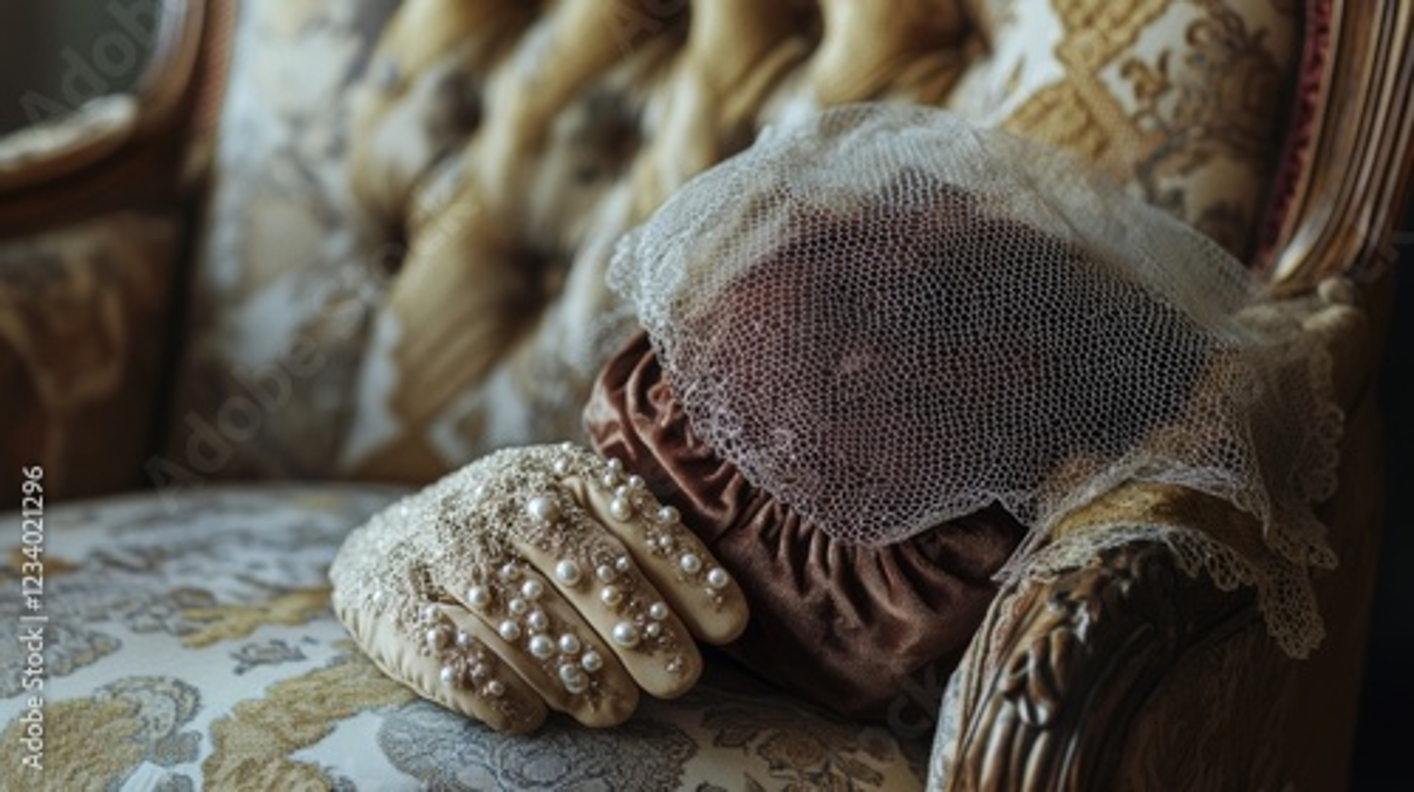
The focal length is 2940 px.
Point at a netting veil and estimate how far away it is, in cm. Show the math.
Position in the image: (979, 343)
Edge pixels: (629, 236), (1330, 456)
Apparent size = sqrt((1330 - 629)**2 + (456 - 236)**2) = 735 px
Actual size ~ 32.6 cm
Depth = focal length * actual size / apparent size = 2940 * 32.6 / 735 = 130.4 cm
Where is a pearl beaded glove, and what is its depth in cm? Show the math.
Position in the image: (535, 589)
Edge pixels: (332, 578), (745, 603)
Apparent size = sqrt((745 - 332)**2 + (603 - 578)**2) = 414 px
Actual size ~ 18.2 cm
Depth = focal length * actual size / apparent size = 2940 * 18.2 / 414 = 129.2 cm
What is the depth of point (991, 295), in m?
1.302
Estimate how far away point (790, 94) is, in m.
1.681
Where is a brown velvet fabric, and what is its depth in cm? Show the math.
Position in the image: (807, 572)
Edge pixels: (592, 403), (948, 668)
Apparent size = sqrt((948 - 592)**2 + (668 - 403)**2) = 444 px
Actual size ~ 19.8 cm
Depth = focal length * actual size / apparent size = 2940 * 19.8 / 444 = 131.1 cm
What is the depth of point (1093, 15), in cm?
157.5
